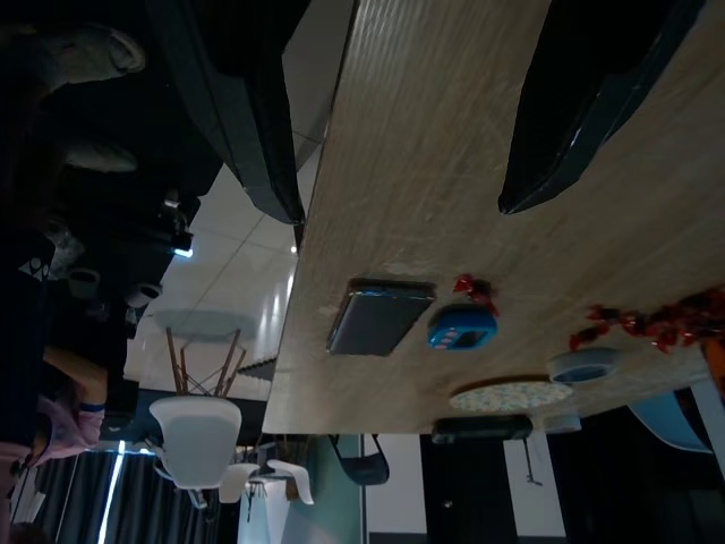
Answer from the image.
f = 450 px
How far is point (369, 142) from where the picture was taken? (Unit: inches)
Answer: 8.9 inches.
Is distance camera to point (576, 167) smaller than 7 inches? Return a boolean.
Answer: True
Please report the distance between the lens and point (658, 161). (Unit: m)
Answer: 0.249 meters.
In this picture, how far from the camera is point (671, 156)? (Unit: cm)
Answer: 24.5 centimeters.
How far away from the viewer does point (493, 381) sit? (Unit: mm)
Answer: 694 millimeters.
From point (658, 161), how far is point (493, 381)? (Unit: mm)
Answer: 501 millimeters.
